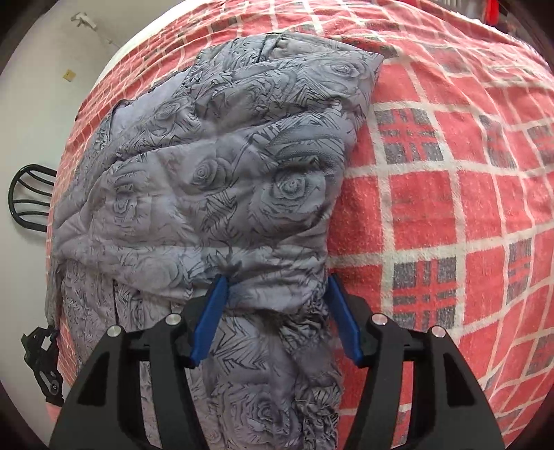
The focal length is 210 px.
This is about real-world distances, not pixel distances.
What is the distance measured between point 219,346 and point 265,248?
6.3 cm

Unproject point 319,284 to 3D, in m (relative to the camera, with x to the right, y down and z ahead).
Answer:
(0.019, 0.026, 0.094)

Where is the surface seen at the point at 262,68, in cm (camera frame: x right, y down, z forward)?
(-1.1, -11.2, 11.9)

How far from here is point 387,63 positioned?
0.119 meters

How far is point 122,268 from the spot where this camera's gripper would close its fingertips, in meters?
0.125

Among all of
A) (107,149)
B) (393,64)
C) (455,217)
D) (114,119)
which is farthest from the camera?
(114,119)

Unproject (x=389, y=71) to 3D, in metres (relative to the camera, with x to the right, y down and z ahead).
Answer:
(0.088, -0.124, 0.118)

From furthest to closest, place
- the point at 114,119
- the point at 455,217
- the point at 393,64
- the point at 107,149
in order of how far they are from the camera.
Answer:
the point at 114,119
the point at 107,149
the point at 393,64
the point at 455,217

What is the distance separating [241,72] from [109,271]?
0.191 metres

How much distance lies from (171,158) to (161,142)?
0.020 m

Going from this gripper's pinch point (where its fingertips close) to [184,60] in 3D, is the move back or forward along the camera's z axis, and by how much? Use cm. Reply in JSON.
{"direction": "forward", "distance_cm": 7.4}

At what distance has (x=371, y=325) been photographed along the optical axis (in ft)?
0.230

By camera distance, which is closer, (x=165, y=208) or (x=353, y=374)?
(x=353, y=374)

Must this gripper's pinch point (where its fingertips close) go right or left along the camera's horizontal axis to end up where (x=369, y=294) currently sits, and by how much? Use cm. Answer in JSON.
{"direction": "right", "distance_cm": 4.9}

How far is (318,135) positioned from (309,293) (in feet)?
0.258

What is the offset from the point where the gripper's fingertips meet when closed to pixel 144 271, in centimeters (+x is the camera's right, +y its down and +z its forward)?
(-9.7, -0.4, 0.0)

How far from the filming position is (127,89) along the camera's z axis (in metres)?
0.249

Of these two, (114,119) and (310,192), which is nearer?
(310,192)

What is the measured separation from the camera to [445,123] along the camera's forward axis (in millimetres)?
101

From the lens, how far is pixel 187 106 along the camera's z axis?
13.0 centimetres

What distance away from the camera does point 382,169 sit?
0.368 ft

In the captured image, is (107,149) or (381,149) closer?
(381,149)

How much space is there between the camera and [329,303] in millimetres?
99

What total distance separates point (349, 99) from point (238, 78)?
80 mm

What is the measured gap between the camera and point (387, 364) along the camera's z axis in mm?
51

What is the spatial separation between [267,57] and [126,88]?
0.316 meters

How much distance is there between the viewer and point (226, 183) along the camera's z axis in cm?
11.9
